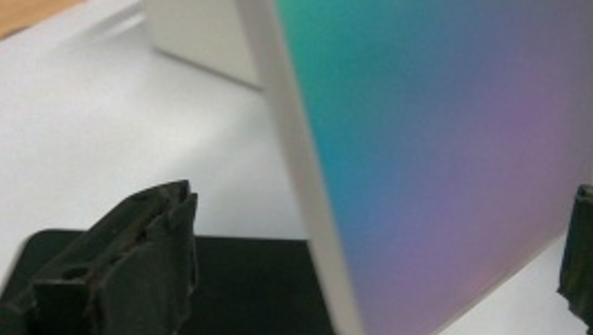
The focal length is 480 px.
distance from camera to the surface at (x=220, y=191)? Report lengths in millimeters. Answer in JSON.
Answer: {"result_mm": 291}
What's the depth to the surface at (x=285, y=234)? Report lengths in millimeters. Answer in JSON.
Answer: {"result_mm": 272}
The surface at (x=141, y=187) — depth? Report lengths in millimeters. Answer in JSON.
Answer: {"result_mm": 290}
